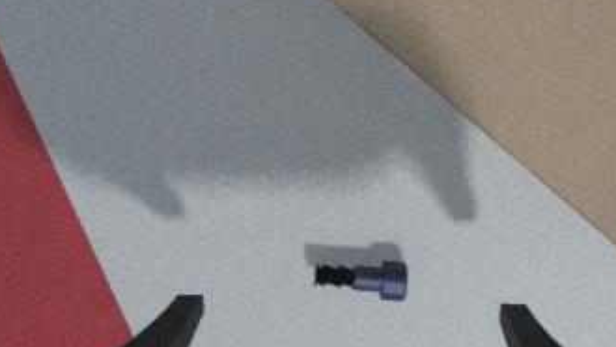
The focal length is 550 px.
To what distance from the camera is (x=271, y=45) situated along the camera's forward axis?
158 millimetres

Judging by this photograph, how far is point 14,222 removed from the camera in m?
0.19

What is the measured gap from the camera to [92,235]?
0.19 meters

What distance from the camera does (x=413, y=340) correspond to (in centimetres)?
19.0

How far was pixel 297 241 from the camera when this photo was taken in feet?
0.59

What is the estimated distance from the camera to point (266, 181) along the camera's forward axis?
0.17 metres

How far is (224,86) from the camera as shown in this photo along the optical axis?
6.46 inches

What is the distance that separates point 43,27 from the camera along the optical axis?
16.3cm

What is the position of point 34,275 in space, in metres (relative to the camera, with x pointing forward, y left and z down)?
(0.195, 0.090, 0.034)
